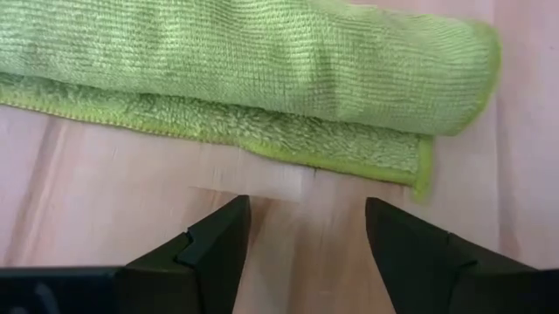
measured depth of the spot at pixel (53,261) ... 9 centimeters
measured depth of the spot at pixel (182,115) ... 11 centimeters
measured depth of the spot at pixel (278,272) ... 10 centimeters
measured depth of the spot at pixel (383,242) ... 9 centimeters
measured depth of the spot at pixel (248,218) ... 10 centimeters
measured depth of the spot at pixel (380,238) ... 9 centimeters
